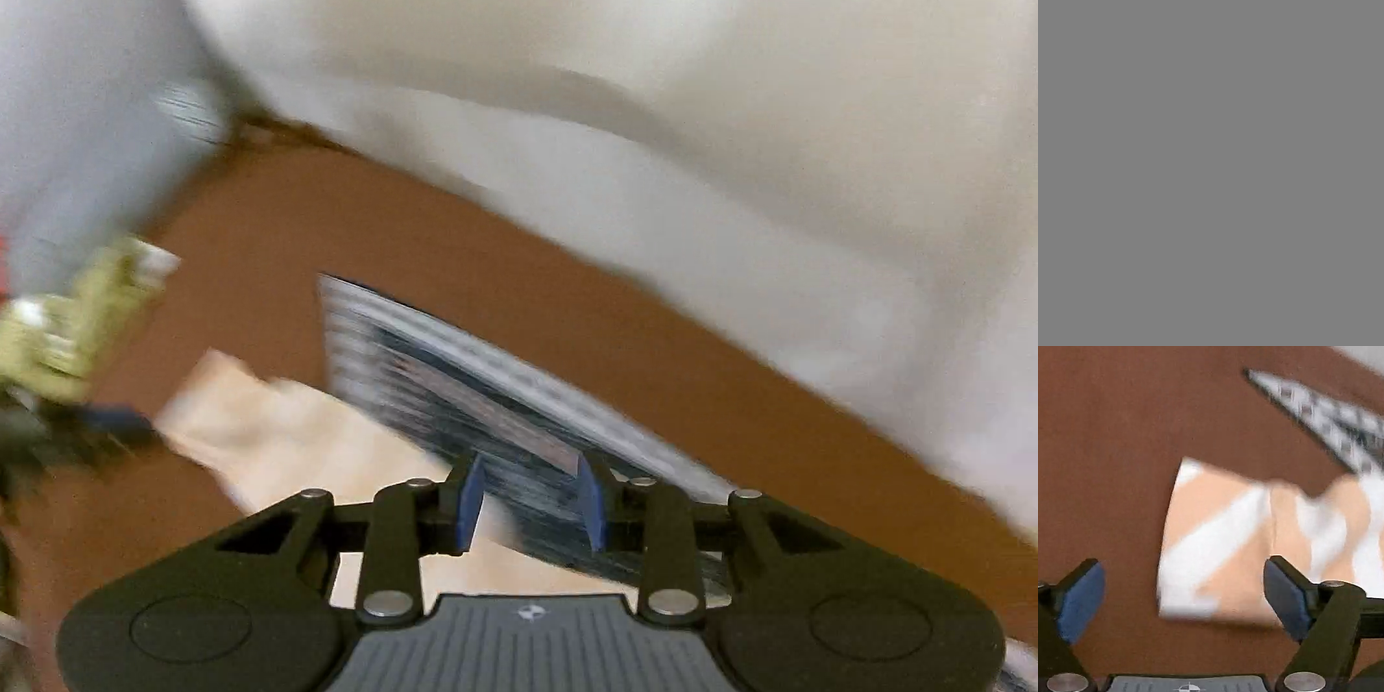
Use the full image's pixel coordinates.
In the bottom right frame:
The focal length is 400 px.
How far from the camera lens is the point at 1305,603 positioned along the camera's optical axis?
0.108 metres

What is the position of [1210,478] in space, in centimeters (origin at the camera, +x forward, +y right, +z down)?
(23.1, 0.0, -2.3)

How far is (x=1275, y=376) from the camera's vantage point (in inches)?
12.15

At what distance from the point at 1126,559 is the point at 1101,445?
69mm

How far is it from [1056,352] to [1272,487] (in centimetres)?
16.9

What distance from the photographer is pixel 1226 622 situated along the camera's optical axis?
18.9 centimetres

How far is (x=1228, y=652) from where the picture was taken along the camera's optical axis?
0.595 ft

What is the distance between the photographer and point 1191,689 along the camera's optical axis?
0.062 meters

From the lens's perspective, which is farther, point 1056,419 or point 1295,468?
point 1295,468

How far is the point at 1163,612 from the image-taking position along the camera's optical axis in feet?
0.596

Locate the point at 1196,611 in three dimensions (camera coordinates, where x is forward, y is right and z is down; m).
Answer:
(0.186, -0.007, 0.043)

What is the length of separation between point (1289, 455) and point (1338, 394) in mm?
107

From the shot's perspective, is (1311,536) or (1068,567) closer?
(1068,567)

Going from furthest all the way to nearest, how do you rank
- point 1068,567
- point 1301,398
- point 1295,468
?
point 1301,398, point 1295,468, point 1068,567

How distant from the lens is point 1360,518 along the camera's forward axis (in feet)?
0.824

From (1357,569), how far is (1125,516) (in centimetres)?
13.6

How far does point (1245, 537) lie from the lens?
0.217 meters
